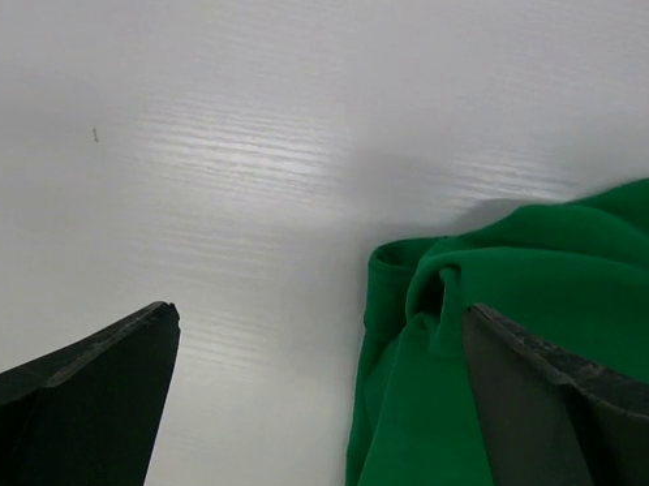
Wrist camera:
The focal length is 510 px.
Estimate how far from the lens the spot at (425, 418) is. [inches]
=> The camera is 9.9 inches from the spot at (425, 418).
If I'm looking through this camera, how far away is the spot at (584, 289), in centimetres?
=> The camera is 20.5 centimetres from the spot at (584, 289).
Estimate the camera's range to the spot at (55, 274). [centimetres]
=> Close to 28.2 centimetres.
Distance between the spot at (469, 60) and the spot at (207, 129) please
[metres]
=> Roughly 0.137 metres.
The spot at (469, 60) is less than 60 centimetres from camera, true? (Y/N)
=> Y.
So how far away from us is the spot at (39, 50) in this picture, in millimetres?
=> 267 millimetres, roughly.
